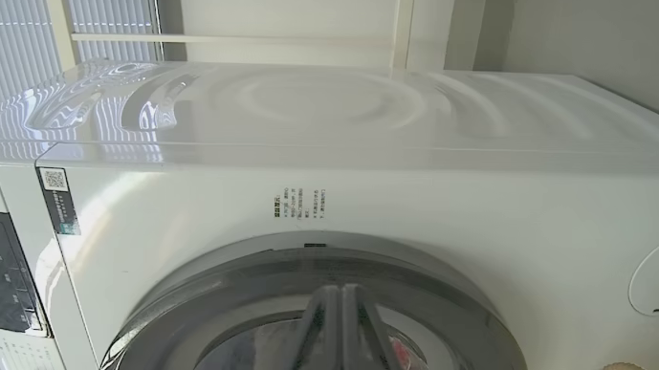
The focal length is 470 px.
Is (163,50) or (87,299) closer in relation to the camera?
(87,299)

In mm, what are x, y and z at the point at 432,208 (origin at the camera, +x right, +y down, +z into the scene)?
(89, 21, 397)

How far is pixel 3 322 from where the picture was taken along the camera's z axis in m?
0.457

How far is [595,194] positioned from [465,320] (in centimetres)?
15.5

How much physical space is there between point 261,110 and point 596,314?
15.90 inches

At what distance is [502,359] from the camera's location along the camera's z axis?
423 millimetres

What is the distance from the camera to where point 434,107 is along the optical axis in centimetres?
52.5

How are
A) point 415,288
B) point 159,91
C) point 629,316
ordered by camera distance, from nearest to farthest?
point 415,288, point 629,316, point 159,91

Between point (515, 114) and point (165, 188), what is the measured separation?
1.229 feet

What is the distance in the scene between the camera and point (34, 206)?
0.394 m

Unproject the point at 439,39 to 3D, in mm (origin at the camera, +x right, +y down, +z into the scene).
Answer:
(242, -317, 1041)

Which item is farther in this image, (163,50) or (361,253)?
(163,50)

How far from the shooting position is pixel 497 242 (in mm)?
414

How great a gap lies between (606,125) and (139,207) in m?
0.479

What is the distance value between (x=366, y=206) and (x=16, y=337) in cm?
39.7

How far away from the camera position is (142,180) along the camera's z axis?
38.0 centimetres

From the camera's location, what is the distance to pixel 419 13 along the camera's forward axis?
3.334ft

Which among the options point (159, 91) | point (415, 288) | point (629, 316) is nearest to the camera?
point (415, 288)

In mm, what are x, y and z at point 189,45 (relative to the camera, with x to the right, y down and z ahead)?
(-305, -305, 1040)

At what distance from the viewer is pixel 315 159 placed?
395 mm

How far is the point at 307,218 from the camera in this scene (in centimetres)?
39.9

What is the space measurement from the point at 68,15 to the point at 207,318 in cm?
83.3

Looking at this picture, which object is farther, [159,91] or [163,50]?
[163,50]
